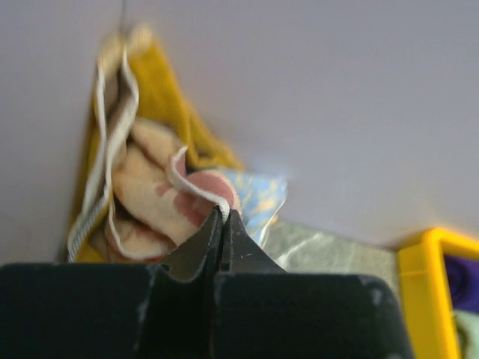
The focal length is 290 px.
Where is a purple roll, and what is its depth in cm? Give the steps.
Position in the image: (461, 269)
Edges: (461, 258), (461, 309)
Size in pixels = 309 - 258 = 51 px
Real size ≈ 6.0 cm
Distance = focal length × real size / size in pixels = 290 × 6.0 / 51 = 34.1 cm
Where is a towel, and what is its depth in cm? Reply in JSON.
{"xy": [466, 321], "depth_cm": 32.4}
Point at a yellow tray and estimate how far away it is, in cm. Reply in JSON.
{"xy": [424, 287], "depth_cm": 33.1}
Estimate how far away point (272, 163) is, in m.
0.271
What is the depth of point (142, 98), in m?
0.194
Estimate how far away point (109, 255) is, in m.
0.208
